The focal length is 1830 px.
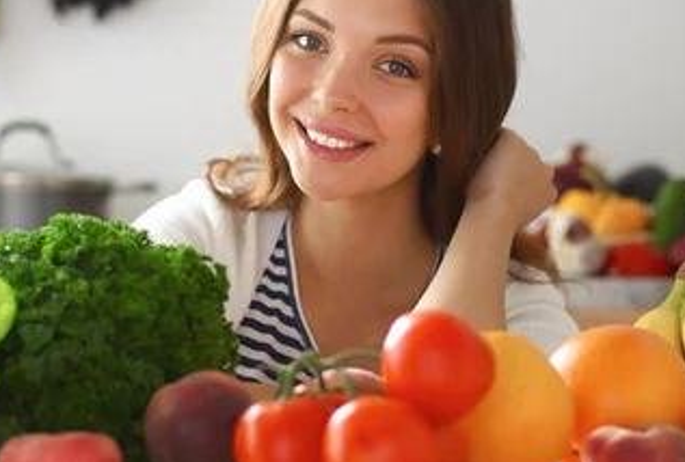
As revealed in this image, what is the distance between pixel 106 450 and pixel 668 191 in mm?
2036

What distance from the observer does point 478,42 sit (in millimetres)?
1570

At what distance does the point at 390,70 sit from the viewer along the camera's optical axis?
5.03 feet

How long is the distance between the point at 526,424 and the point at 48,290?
26cm

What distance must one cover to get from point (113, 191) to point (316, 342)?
48.9 inches

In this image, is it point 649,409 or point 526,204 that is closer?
point 649,409

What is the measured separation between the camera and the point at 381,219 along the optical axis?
67.6 inches

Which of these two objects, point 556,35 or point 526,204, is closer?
point 526,204

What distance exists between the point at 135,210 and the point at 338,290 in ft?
5.20

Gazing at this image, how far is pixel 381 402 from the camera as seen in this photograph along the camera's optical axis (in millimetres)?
855

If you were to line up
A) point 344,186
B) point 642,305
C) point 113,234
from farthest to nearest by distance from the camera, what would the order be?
point 642,305 > point 344,186 > point 113,234

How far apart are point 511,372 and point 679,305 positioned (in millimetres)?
266

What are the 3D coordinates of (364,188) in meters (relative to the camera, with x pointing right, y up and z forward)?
(0.02, 0.04, 1.53)

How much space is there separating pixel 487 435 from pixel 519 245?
2.67 ft

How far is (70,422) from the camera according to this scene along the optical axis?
3.10 feet

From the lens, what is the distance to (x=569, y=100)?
10.7 ft

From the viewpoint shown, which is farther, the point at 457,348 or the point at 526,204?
the point at 526,204

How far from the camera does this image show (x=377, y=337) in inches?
67.3

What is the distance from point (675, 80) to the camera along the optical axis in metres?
3.28

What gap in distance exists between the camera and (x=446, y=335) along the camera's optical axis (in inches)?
34.9

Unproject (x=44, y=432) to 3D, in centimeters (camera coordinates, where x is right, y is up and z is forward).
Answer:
(-15, -10, 95)

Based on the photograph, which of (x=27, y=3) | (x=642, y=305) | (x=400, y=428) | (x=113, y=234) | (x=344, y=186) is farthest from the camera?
(x=27, y=3)

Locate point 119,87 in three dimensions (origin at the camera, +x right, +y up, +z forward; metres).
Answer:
(-0.39, 0.25, 3.22)
